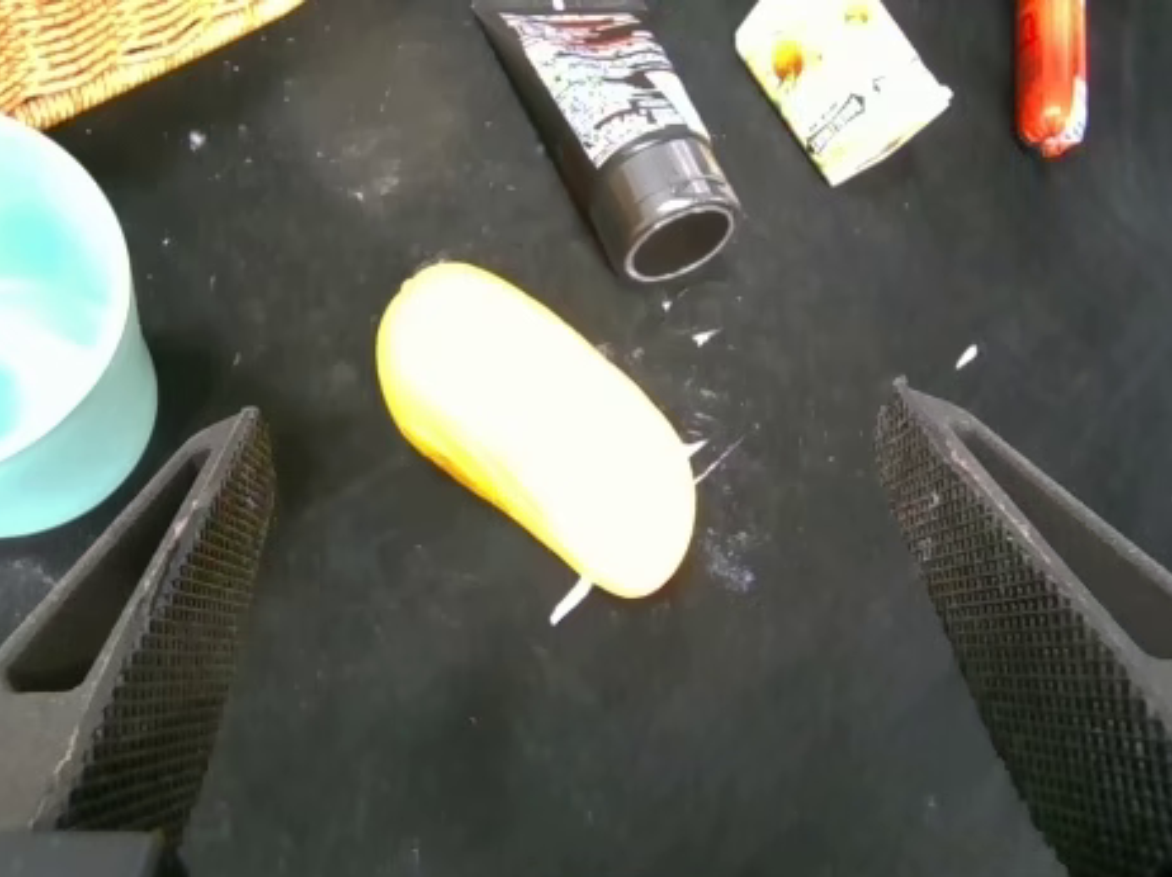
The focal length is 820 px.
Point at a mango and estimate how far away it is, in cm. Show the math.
Pixel: (536, 457)
Opposite edges: (387, 307), (691, 535)
Apparent span = sqrt((691 - 387)^2 + (535 - 307)^2) = 380 px
Actual span ≈ 11.6 cm
Depth = focal length * actual span / apparent span = 820 * 11.6 / 380 = 25.0 cm
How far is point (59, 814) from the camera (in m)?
0.065
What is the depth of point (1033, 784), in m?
0.086
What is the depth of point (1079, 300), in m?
0.381
